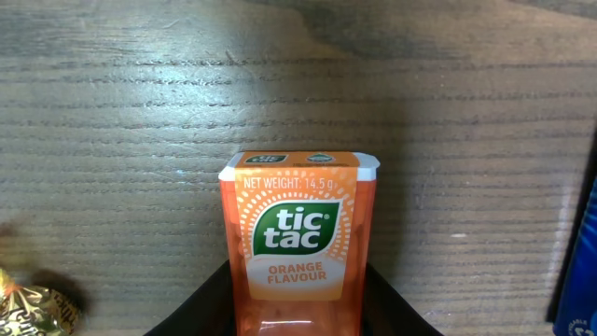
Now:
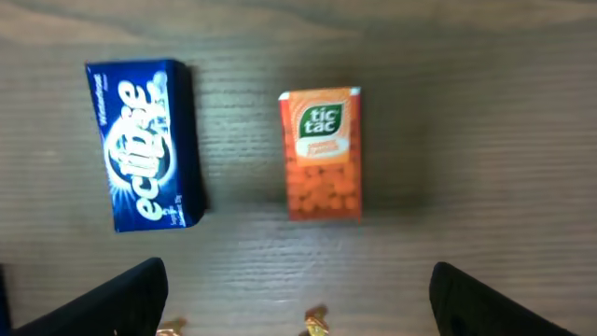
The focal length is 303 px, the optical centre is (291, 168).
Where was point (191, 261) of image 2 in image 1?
out of view
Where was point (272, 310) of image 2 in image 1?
out of view
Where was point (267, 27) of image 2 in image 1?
out of view
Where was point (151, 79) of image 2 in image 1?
out of view
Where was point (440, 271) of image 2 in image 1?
on the gripper
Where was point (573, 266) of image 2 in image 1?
out of view
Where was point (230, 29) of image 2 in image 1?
out of view
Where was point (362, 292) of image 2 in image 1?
out of view
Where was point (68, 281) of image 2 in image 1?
out of view
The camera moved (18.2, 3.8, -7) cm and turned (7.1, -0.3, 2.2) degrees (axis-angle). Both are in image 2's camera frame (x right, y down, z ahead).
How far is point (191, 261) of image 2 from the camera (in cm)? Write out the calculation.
Match in image 1: out of view, so can't triangulate
Depth ≈ 17.5 cm
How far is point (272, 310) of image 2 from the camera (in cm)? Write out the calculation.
Match in image 1: out of view, so can't triangulate
Depth ≈ 18.3 cm
